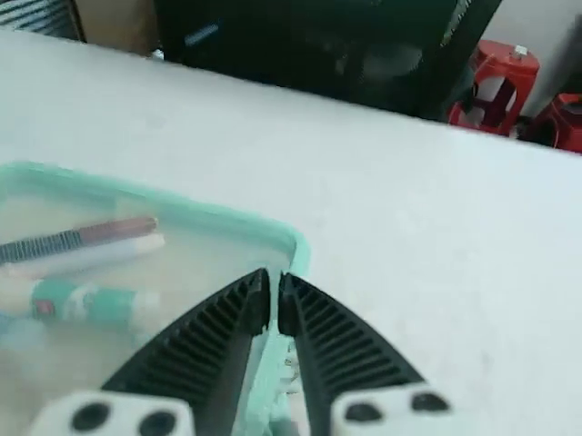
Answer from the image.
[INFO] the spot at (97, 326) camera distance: 215 millimetres
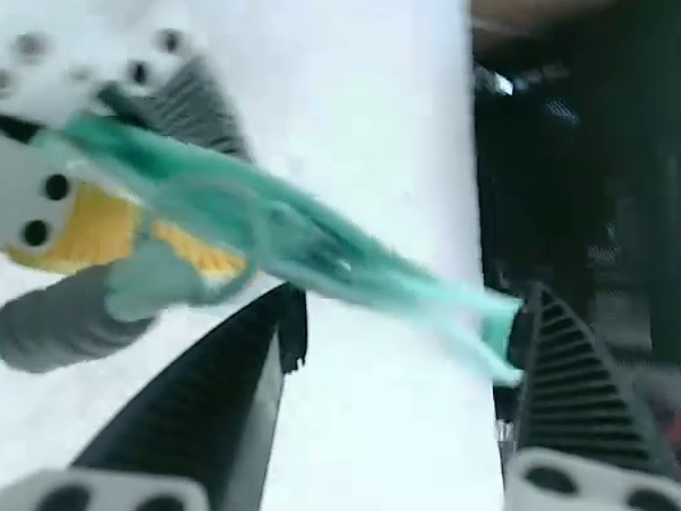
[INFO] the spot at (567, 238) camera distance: 646 millimetres
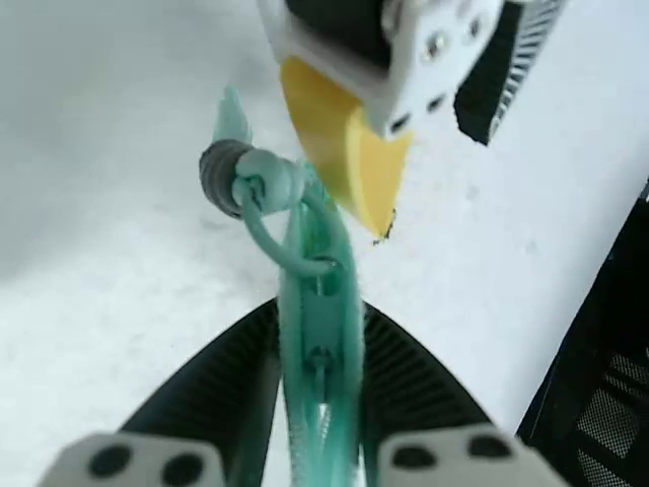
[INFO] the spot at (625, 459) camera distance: 520 millimetres
